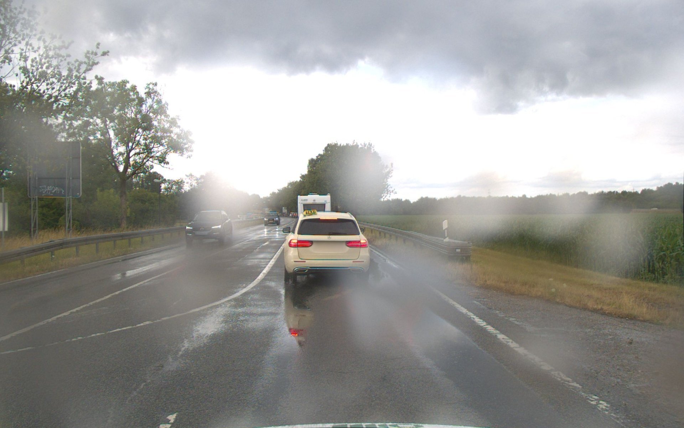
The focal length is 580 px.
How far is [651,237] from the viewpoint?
60.1ft

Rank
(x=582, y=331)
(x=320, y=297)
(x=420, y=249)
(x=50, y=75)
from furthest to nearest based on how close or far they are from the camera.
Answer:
(x=50, y=75) > (x=420, y=249) > (x=320, y=297) > (x=582, y=331)

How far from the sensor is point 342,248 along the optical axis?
11554mm

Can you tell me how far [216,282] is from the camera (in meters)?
12.5

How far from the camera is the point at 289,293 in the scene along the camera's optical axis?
11.4 meters

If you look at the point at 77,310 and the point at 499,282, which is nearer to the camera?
the point at 77,310

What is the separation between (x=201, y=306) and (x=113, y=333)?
2.03 m

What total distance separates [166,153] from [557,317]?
39.5 meters

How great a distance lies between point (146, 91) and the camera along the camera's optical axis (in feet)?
142

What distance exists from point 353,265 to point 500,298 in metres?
2.90

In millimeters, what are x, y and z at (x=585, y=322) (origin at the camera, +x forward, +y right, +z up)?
(8234, 3408, -1529)

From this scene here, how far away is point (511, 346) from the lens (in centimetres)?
663

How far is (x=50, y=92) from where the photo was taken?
90.2 ft

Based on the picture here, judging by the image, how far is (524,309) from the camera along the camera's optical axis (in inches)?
358

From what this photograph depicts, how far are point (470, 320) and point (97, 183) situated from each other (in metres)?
57.2

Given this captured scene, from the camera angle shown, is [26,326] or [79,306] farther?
[79,306]

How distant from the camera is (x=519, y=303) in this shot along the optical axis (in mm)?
9928

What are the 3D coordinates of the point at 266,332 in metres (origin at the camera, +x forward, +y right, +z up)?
(7.38, -1.04, -1.49)

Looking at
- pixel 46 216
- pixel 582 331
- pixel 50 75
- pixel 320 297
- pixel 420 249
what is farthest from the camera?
pixel 46 216

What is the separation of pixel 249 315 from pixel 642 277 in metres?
14.4

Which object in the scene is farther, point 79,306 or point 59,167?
point 59,167

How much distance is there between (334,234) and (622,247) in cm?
1238

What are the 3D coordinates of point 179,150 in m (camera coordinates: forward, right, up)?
(42.40, -12.43, 4.23)
